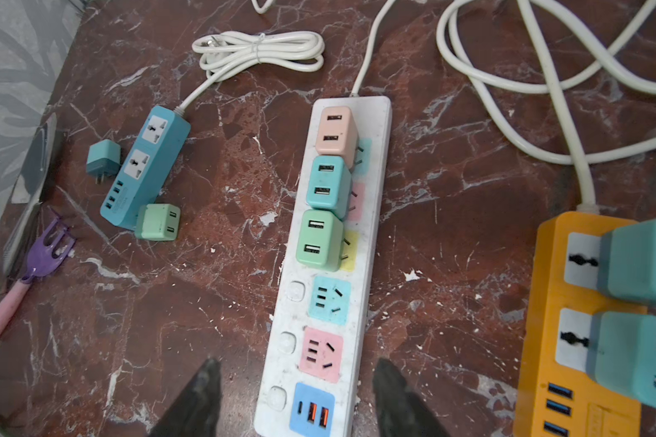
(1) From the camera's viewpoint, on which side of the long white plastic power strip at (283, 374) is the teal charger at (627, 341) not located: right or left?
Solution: Left.
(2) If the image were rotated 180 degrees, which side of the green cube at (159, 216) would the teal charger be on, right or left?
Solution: Left.
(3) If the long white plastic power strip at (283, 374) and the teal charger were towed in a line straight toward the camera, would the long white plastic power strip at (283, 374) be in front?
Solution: No.
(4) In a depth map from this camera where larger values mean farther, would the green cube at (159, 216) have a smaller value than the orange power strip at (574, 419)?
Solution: No.
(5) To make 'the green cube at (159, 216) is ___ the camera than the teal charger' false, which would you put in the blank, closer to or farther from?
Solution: Closer to.
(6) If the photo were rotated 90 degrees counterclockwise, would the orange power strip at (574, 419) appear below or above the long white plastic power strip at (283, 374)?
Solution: Above.
